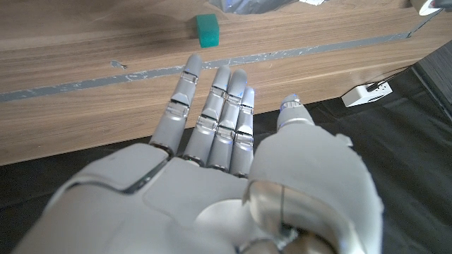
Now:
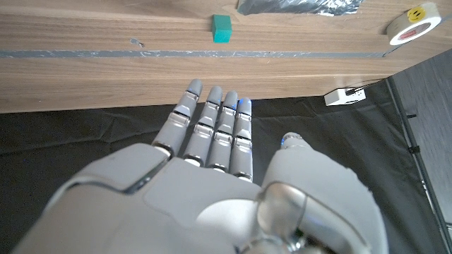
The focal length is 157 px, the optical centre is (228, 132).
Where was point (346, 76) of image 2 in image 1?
[364, 70]
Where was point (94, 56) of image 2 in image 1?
[78, 88]
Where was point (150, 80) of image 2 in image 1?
[145, 106]
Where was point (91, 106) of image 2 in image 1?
[92, 145]
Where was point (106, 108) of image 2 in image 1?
[107, 144]
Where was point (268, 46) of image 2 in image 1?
[268, 45]
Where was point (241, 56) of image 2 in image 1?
[238, 64]
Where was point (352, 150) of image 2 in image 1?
[390, 154]
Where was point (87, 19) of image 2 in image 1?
[56, 45]
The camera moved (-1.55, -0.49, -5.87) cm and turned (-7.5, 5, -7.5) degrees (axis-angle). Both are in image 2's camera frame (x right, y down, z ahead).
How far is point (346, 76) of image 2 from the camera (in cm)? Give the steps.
Match in image 1: (364, 70)
Lens distortion: small, but non-square pixels can throw off triangulation
Depth by eye: about 53.3 cm
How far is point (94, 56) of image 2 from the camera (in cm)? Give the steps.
Match in image 1: (78, 88)
Lens distortion: small, but non-square pixels can throw off triangulation
Depth by eye: about 28.6 cm
